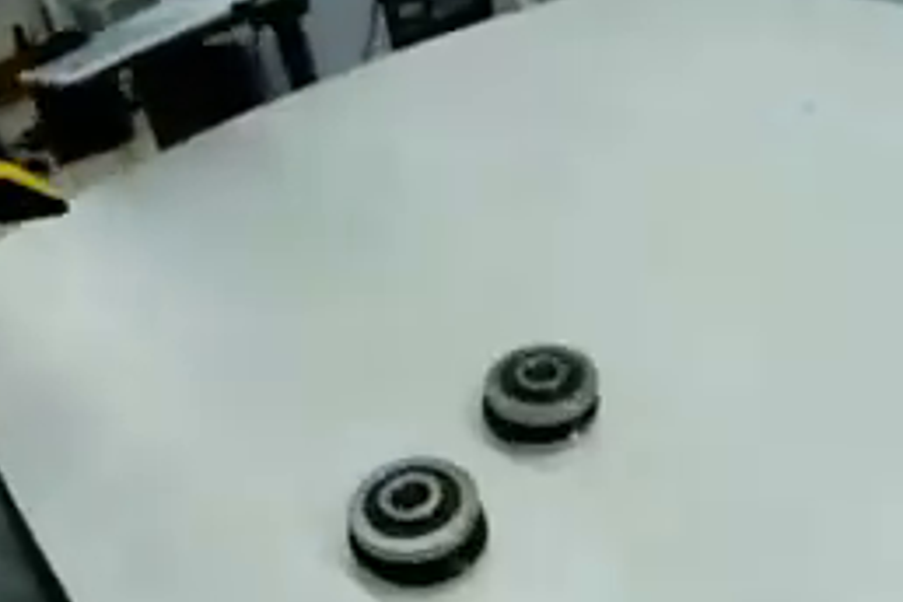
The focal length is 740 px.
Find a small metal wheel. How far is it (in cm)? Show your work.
Location: (418, 512)
Edge pixels: (348, 523), (484, 523)
Apparent span = 484 − 348 = 136 px
True span ≈ 5.8 cm
Depth = focal length × true span ÷ apparent span = 740 × 5.8 ÷ 136 = 31.6 cm
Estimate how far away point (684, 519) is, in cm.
30.3
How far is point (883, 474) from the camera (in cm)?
29.5
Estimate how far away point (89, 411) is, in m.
0.474
